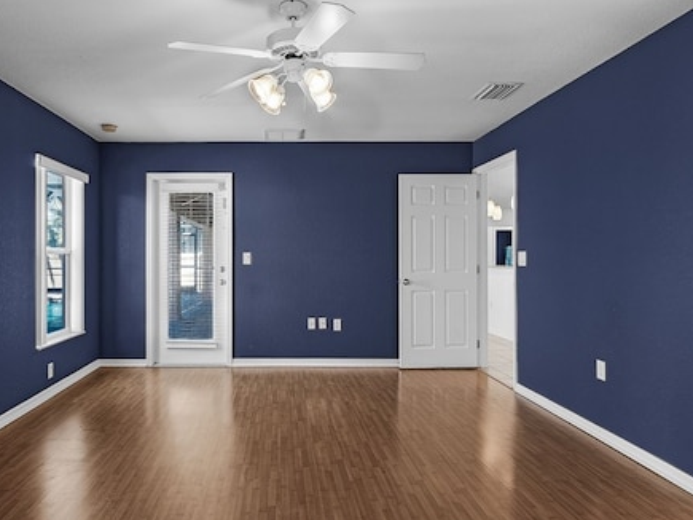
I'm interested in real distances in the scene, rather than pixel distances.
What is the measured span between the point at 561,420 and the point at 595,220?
153 centimetres

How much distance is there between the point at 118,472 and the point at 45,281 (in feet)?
7.17

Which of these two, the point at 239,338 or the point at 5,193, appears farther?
the point at 239,338

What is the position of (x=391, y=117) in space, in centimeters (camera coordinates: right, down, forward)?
(41, -134, 510)

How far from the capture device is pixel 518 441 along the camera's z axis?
3.74 m

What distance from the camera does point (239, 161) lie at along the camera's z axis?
19.9 feet

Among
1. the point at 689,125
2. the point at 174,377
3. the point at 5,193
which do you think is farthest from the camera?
the point at 174,377

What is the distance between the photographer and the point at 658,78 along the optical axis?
10.4ft

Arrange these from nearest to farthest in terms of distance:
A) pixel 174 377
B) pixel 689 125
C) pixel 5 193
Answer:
1. pixel 689 125
2. pixel 5 193
3. pixel 174 377

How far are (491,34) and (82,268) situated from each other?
4.46 meters

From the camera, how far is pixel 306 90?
2.99 metres

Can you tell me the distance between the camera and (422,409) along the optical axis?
4.47 m

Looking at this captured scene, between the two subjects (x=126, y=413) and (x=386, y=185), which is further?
(x=386, y=185)

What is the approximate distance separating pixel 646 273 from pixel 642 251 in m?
0.13

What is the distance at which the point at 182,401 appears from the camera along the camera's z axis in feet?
15.1

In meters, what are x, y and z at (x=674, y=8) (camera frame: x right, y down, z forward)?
(1.70, -1.30, 2.87)

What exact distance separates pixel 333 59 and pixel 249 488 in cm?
225

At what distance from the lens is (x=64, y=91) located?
412 centimetres

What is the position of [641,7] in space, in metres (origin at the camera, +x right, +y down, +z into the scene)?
(1.51, -1.30, 2.84)

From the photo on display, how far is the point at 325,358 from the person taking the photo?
20.1 feet

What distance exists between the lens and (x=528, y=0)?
2740 millimetres

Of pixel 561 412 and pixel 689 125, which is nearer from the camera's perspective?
pixel 689 125

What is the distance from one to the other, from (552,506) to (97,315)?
4950mm
